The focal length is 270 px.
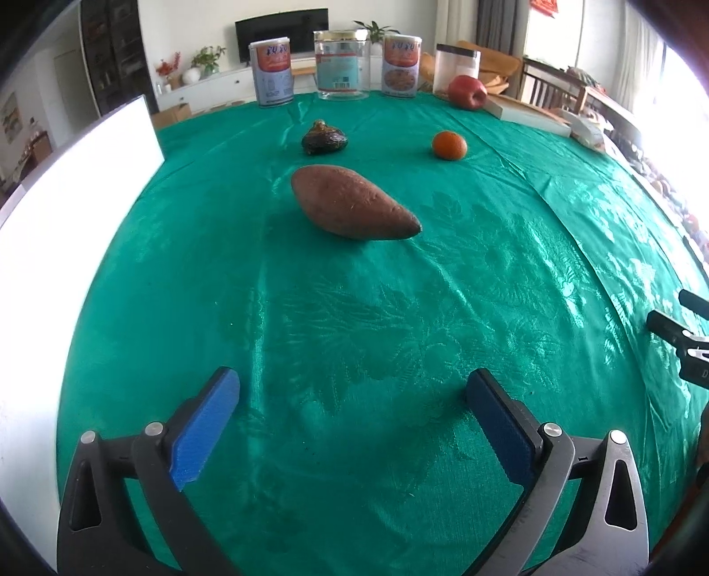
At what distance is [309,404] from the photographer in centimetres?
10.6

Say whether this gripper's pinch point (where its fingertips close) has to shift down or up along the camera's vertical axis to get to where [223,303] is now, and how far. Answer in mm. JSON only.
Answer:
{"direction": "up", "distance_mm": 30}

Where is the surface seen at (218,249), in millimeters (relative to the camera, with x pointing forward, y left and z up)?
(159, 85, 29)

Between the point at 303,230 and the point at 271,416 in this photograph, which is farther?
the point at 303,230

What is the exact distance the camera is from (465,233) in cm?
16.7

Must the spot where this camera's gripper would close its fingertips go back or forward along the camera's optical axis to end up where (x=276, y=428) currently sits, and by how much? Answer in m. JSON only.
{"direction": "back", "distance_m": 0.031}

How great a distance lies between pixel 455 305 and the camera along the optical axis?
0.134 m

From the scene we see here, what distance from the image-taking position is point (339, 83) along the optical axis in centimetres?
32.9

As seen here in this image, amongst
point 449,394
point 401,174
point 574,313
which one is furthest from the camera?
point 401,174

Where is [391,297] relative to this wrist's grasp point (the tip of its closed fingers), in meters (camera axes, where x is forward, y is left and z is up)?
(0.007, -0.020, 0.033)

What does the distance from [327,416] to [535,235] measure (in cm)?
18.8

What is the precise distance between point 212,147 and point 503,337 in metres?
0.345

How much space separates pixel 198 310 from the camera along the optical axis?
0.133m

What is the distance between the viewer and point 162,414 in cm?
9.8

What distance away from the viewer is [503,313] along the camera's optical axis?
13.1 centimetres

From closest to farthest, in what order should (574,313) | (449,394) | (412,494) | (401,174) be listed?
(412,494) → (449,394) → (574,313) → (401,174)

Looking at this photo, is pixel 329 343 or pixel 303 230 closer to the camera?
pixel 329 343

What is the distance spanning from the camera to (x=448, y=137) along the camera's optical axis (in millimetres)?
214

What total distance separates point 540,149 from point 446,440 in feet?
1.330

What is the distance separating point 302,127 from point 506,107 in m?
0.353

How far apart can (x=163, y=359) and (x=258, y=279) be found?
0.227 feet

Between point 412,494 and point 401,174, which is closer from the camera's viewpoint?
point 412,494

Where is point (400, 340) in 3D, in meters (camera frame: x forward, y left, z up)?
(0.123, -0.022, -0.021)

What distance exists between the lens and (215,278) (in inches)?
5.72

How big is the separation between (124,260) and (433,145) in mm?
289

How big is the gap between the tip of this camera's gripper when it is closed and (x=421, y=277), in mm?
60

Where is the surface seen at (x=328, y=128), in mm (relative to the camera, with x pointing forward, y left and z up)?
(216, 21, 151)
